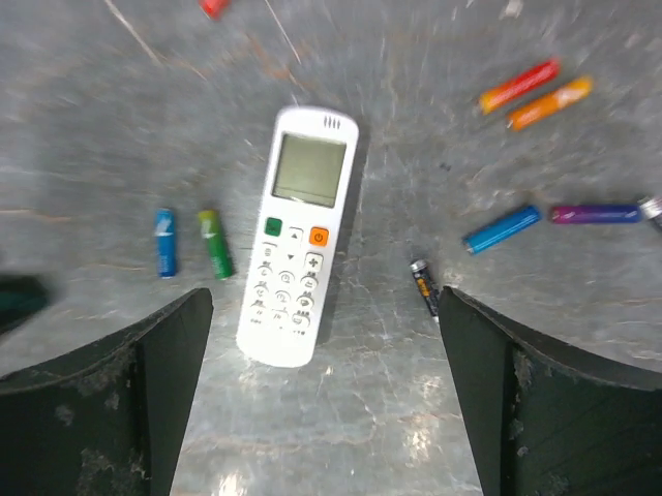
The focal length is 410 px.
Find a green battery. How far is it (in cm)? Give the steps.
Location: (210, 226)
Edge pixels: (205, 210), (225, 277)
Size in pixels = sqrt((225 - 205)**2 + (277 - 210)**2) = 70 px
Real size ~ 4.2 cm
Depth = focal length * real size / size in pixels = 410 * 4.2 / 70 = 24.6 cm
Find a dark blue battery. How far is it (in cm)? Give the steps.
Location: (515, 222)
Edge pixels: (467, 247), (539, 211)
Size in pixels = sqrt((539 - 467)**2 + (247 - 211)**2) = 80 px
Real size ~ 4.2 cm
Depth = focal length * real size / size in pixels = 410 * 4.2 / 80 = 21.5 cm
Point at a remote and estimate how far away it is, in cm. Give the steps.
Location: (313, 147)
Edge pixels: (273, 364), (320, 108)
Size in pixels = sqrt((320 - 273)**2 + (364 - 108)**2) = 260 px
Real size ~ 14.6 cm
Depth = focal length * real size / size in pixels = 410 * 14.6 / 260 = 23.0 cm
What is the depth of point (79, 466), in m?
0.071
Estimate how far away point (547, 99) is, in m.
0.213
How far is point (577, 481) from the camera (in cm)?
7.2
